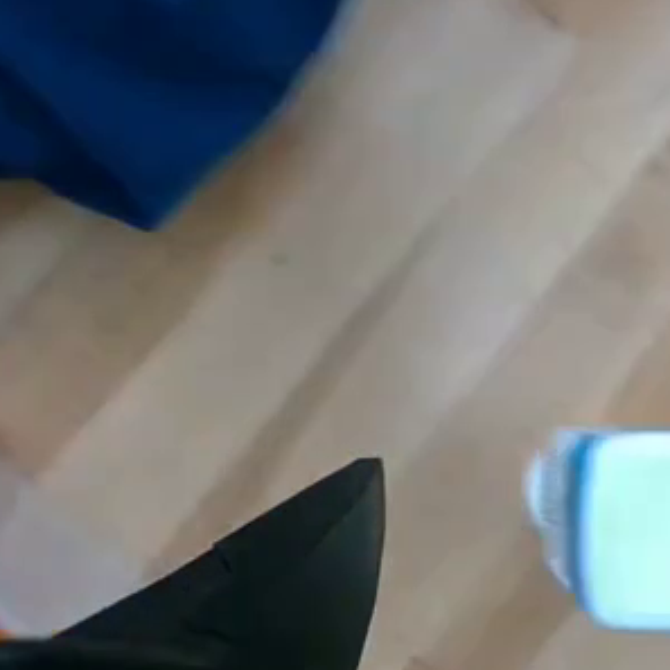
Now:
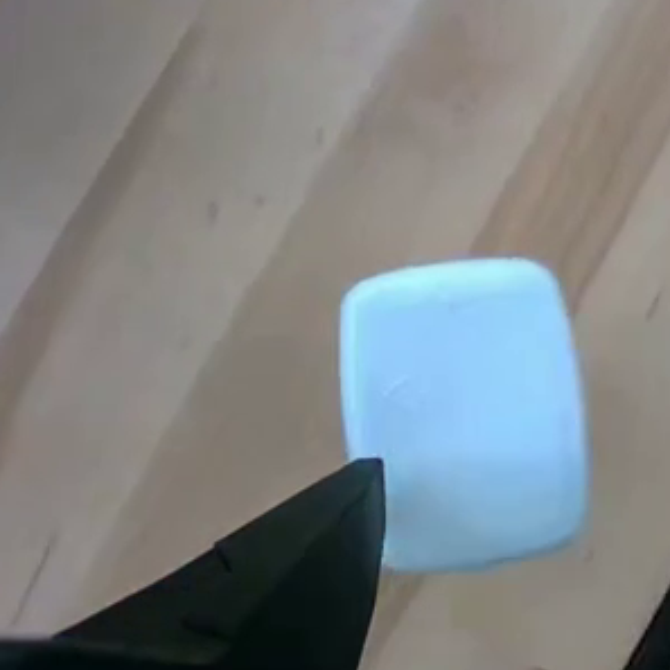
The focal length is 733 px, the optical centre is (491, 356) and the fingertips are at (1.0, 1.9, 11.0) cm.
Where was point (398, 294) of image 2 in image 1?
[622, 456]
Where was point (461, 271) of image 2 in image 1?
[655, 444]
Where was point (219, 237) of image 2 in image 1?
[441, 362]
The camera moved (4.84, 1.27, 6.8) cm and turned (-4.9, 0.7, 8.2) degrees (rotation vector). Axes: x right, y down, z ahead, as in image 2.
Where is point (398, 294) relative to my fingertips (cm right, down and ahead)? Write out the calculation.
Same point in image 1: (622, 456)
Lens distortion: small
Corrected for the turn = (622, 456) rotated by (4.9, -0.7, -8.2) degrees = (620, 374)
Disparity in x = 620 - 398 = 222 px
Pixels from centre = 620 - 491 = 129 px
Depth = (focal length * move right - pixels from centre * move ahead) / disparity = (733 * 4.84 - 129 * 6.8) / 222 = (3547.72 - 877.2) / 222 = 2670.52 / 222 = 12.0 cm
Right of the camera = (x - centre x) * depth / focal length = (398 - 491) * 12.0 / 733 = -1.5 cm
Down from the camera = (y - centre y) * depth / focal length = (294 - 356) * 12.0 / 733 = -1.0 cm
Offset = (right, down, depth) - fingertips = (-1.5, -1.0, 12.0) - (1.0, 1.9, 11.0) = (-2.5, -2.9, 1.0) cm
Between the fingers? no
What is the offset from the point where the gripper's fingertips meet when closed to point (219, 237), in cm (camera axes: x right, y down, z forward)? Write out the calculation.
Same point in image 1: (441, 362)
Lens distortion: small
Corrected for the turn = (441, 362) rotated by (4.9, -0.7, -8.2) degrees = (429, 307)
Disparity in x = 429 - 219 = 210 px
Pixels from centre = 429 - 491 = -62 px
Depth = (focal length * move right - pixels from centre * move ahead) / disparity = (733 * 4.84 - (-62) * 6.8) / 210 = (3547.72 - (-421.6)) / 210 = 3969.32 / 210 = 18.9 cm
Right of the camera = (x - centre x) * depth / focal length = (219 - 491) * 18.9 / 733 = -7.0 cm
Down from the camera = (y - centre y) * depth / focal length = (237 - 356) * 18.9 / 733 = -3.1 cm
Offset = (right, down, depth) - fingertips = (-7.0, -3.1, 18.9) - (1.0, 1.9, 11.0) = (-8.0, -5.0, 7.9) cm
Between the fingers? no
